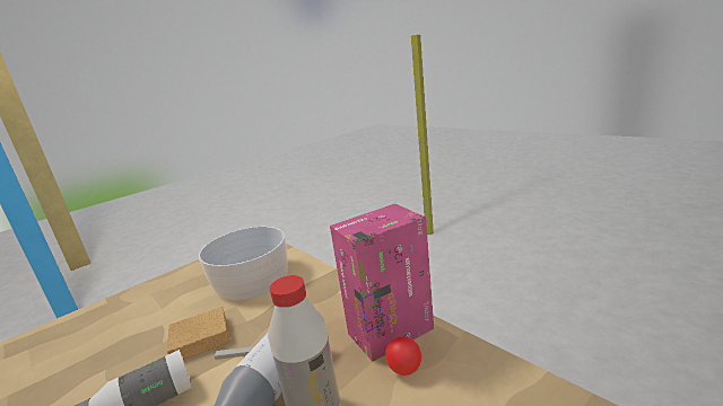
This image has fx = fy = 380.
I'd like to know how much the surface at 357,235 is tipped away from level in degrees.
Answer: about 1°
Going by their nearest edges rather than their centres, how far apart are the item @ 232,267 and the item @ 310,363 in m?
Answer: about 0.220 m
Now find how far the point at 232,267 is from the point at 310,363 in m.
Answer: about 0.282 m
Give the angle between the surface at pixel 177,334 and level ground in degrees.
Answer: about 0°
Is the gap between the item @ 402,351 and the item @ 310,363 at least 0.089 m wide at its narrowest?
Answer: no
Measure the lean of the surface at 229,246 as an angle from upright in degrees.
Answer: about 5°
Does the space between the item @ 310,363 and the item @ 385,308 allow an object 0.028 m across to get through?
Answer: yes
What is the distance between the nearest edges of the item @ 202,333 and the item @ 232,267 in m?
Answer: about 0.037 m
